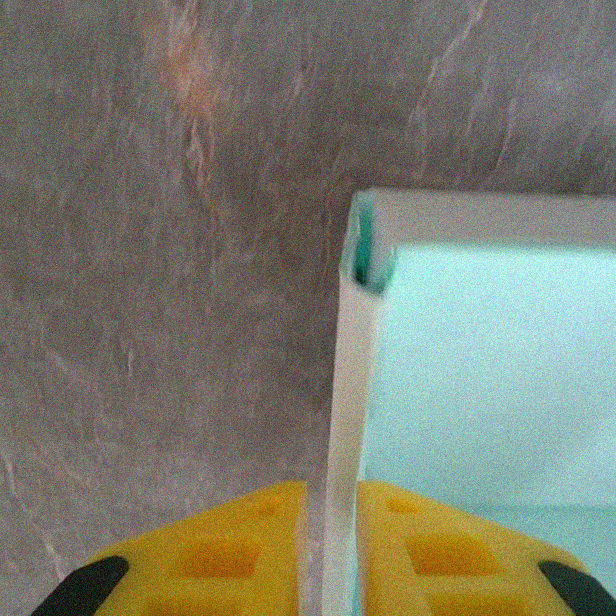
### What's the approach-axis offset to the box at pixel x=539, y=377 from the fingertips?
1.7 inches

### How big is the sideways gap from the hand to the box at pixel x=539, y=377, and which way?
right 2.1 inches

